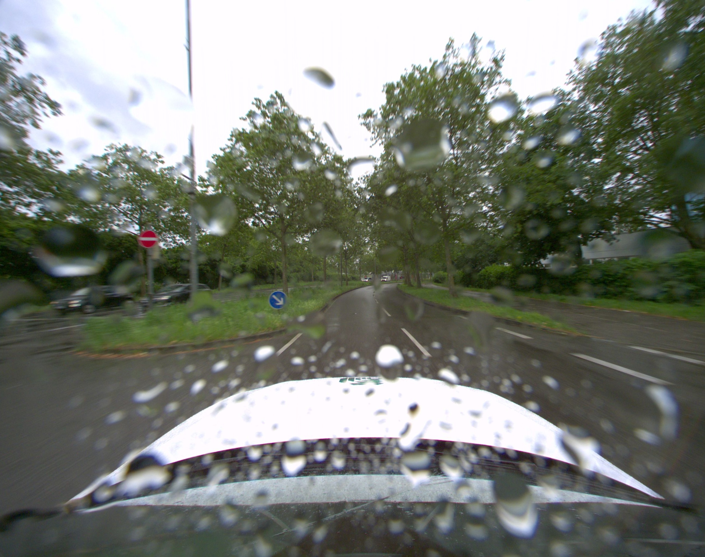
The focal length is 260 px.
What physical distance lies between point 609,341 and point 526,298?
36.1 ft

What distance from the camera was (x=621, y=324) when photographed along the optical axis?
8.18 meters

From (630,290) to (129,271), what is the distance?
3903 centimetres

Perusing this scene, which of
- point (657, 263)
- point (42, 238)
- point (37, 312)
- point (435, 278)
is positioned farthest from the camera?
point (435, 278)

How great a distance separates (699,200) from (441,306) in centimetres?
1886

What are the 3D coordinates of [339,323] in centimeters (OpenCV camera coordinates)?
(-62, 157, 898)

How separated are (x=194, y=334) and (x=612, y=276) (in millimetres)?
20323

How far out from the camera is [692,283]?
1115 centimetres

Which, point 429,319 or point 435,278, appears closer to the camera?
point 429,319

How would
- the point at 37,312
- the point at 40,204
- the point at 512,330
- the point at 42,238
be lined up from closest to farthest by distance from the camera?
1. the point at 512,330
2. the point at 37,312
3. the point at 40,204
4. the point at 42,238

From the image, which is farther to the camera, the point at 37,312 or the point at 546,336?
the point at 37,312

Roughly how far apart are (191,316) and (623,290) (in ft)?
67.7

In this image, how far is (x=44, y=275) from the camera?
74.0 ft

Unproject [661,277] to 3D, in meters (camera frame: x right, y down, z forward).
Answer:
(14.36, 0.02, 12.44)

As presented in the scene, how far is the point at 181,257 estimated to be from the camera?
9353 millimetres

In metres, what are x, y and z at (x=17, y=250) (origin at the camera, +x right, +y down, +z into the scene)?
(-25.50, -1.93, 19.81)

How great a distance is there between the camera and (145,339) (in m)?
6.31

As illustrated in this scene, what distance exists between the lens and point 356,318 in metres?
10.2

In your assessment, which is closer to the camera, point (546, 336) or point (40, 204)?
point (546, 336)

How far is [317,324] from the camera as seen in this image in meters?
8.95

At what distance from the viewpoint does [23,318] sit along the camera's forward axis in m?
13.5

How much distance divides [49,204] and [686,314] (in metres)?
30.7

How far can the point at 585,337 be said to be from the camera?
6920mm
